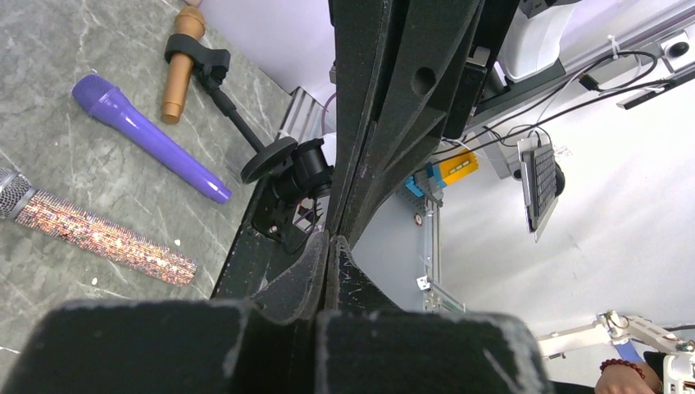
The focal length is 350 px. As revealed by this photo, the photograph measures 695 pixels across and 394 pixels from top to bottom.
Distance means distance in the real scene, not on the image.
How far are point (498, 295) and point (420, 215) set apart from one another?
109.4cm

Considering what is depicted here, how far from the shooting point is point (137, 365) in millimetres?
31

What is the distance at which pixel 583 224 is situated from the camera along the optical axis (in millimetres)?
1316

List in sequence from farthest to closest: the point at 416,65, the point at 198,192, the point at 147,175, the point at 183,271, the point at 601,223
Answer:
the point at 601,223 → the point at 198,192 → the point at 147,175 → the point at 183,271 → the point at 416,65

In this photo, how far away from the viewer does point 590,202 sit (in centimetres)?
122.0

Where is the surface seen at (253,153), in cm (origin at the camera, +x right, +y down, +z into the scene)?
(-16.9, -8.4, 64.5)

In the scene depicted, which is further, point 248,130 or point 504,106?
point 248,130

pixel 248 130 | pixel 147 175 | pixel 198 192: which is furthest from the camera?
pixel 248 130

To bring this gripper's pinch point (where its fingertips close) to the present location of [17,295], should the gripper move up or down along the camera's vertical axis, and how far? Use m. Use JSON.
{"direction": "down", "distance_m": 0.078}

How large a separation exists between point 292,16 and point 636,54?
623 millimetres

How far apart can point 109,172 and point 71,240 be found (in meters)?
0.11

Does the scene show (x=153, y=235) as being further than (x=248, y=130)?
No

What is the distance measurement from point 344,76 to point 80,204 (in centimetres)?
42.5

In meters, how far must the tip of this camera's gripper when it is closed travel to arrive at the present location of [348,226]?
0.009

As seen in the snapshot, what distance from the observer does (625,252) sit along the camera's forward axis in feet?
4.60

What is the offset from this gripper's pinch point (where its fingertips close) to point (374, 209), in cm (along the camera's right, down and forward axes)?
(1.9, -1.3, 1.7)

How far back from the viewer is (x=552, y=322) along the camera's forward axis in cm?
198.1

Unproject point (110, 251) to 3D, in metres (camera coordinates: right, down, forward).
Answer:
(-0.264, 0.058, 0.392)

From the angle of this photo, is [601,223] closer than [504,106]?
No

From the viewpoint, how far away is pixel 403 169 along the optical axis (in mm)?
176

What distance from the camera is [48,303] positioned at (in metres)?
0.36

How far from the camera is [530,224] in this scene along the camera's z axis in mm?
647

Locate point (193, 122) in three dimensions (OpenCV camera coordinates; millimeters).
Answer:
(-249, -124, 574)

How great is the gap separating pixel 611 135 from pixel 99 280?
1.23 meters

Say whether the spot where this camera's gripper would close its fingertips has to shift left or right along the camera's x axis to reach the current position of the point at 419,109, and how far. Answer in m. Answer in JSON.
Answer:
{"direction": "right", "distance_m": 0.033}

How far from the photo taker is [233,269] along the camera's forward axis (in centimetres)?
52.9

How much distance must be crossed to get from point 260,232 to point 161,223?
15.5 centimetres
